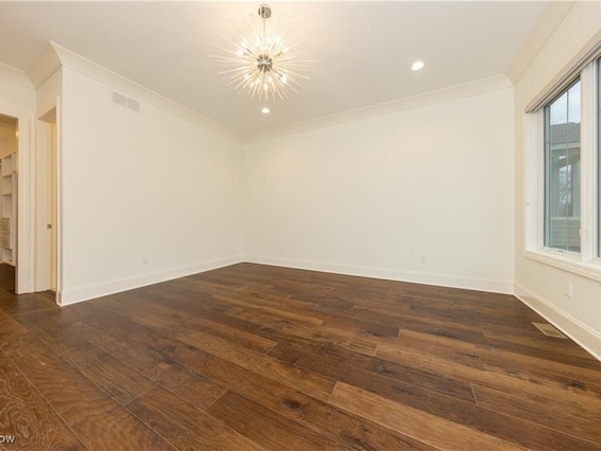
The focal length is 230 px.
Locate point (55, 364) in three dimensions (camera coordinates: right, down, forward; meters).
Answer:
(-1.65, 0.94, 1.50)

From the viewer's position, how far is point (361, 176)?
4.02 m

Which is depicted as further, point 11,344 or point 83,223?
point 83,223

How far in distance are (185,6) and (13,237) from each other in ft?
12.6

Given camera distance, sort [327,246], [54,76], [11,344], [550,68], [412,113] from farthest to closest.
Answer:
[327,246]
[412,113]
[54,76]
[550,68]
[11,344]

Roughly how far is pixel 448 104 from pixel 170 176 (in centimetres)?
439

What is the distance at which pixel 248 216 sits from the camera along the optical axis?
5241mm

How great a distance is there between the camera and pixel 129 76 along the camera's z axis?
2973 mm

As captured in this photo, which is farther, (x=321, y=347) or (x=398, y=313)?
(x=398, y=313)

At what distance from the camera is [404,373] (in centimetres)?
149

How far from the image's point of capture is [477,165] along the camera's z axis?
10.6 ft

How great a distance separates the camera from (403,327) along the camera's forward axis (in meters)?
2.12

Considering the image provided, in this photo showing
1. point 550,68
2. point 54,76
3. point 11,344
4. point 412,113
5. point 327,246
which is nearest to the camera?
point 11,344

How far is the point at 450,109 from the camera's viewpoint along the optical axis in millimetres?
3367

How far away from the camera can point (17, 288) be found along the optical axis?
9.32 ft

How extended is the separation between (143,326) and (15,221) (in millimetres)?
2650

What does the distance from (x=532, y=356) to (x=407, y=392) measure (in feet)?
3.66

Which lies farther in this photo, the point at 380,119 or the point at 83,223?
the point at 380,119

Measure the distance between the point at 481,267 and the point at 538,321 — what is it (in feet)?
3.42

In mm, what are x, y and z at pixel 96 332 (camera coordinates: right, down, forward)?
(-1760, 925, 1932)

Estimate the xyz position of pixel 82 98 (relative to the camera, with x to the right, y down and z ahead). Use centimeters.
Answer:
(-264, -153, 269)

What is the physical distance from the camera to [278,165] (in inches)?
190

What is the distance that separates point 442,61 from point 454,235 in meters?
2.24
